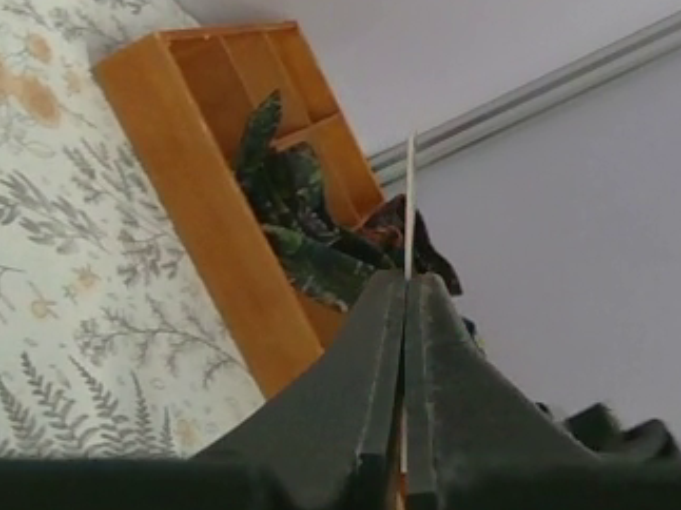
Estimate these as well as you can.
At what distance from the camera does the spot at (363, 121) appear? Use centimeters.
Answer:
Around 93.4 cm.
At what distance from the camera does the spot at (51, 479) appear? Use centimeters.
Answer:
Around 3.5 cm.
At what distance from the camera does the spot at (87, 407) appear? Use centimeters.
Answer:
Around 43.6 cm.
